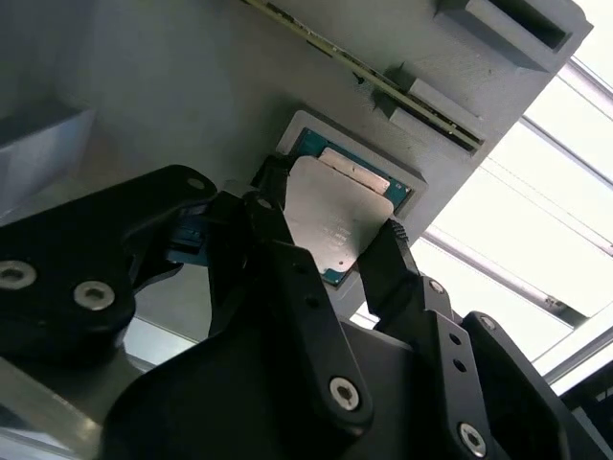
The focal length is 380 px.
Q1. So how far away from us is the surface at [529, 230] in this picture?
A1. The depth is 172 mm.

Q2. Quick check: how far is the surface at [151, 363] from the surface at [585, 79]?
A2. My estimate is 250 mm.

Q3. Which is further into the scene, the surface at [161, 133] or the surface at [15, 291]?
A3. the surface at [161, 133]

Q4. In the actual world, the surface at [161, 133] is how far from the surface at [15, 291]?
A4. About 102 mm apart.

